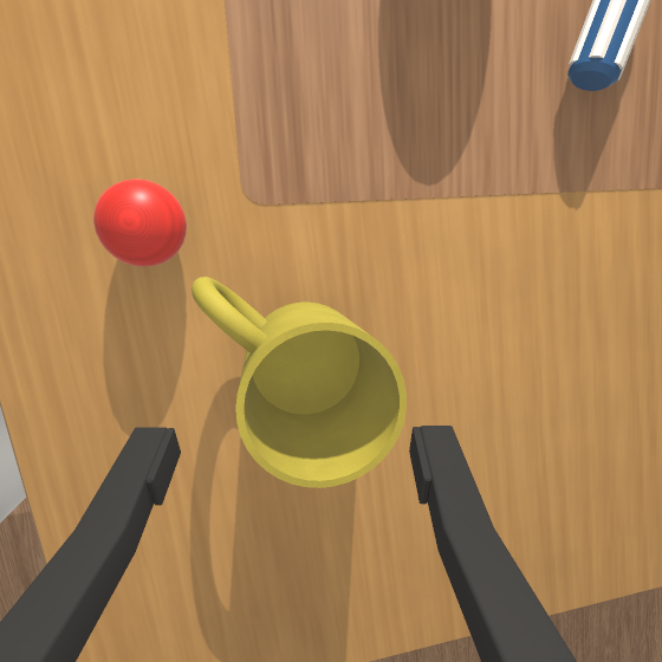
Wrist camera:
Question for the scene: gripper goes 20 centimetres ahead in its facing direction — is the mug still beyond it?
No.
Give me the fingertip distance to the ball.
12.3 centimetres.
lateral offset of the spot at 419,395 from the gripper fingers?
Right by 6.3 centimetres.
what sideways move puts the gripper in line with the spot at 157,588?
Left by 9.2 centimetres.
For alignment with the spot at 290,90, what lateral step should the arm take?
Left by 1.0 centimetres.
